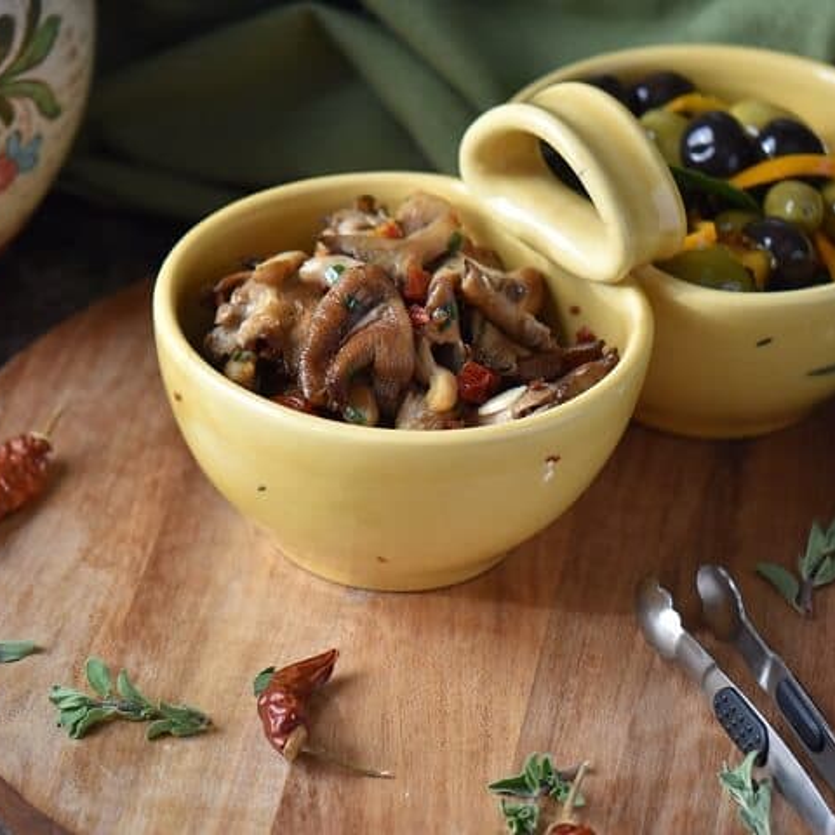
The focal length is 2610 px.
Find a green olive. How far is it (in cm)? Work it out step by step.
Position in the image: (710, 268)
Endpoints: (661, 261), (755, 284)
Apparent size = √((755 - 661)² + (284 - 261)²) = 97 px
Real size ≈ 2.4 cm
Depth = focal length · real size / apparent size = 2610 · 2.4 / 97 = 64.6 cm
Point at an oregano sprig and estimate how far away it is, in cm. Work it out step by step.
Position in the image: (122, 707)
Endpoints: (51, 694), (211, 722)
Apparent size = √((211 - 51)² + (722 - 694)²) = 162 px
Real size ≈ 3.7 cm
Depth = focal length · real size / apparent size = 2610 · 3.7 / 162 = 59.6 cm
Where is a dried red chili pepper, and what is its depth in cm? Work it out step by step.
Position in the image: (294, 708)
Endpoints: (282, 668), (319, 757)
Apparent size = √((319 - 282)² + (757 - 668)²) = 96 px
Real size ≈ 2.2 cm
Depth = focal length · real size / apparent size = 2610 · 2.2 / 96 = 59.8 cm
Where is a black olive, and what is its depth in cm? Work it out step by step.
Position in the image: (717, 145)
Endpoints: (684, 133), (755, 157)
Apparent size = √((755 - 684)² + (157 - 133)²) = 75 px
Real size ≈ 1.9 cm
Depth = focal length · real size / apparent size = 2610 · 1.9 / 75 = 66.1 cm
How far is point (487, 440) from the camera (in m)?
0.58
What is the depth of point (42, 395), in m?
0.69
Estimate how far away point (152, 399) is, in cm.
69.6
